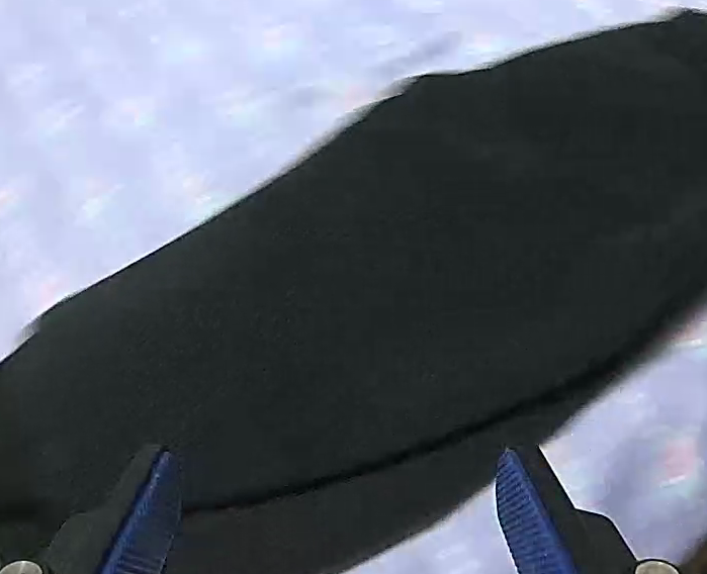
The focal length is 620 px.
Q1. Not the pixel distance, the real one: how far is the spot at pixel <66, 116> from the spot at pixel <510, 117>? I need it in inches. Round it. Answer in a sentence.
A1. The spot at pixel <510, 117> lies at a distance from the spot at pixel <66, 116> of about 11 inches.

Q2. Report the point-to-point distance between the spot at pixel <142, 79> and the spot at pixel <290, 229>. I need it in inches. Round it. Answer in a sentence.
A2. The distance separating the spot at pixel <142, 79> and the spot at pixel <290, 229> is roughly 8 inches.

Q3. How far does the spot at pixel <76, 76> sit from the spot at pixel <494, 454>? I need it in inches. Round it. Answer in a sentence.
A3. Between the spot at pixel <494, 454> and the spot at pixel <76, 76>, the distance is 15 inches.

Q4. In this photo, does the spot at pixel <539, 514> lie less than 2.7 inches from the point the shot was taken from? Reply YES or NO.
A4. NO

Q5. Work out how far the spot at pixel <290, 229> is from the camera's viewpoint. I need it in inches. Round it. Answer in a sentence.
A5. The distance between the lens and the spot at pixel <290, 229> is 11 inches.

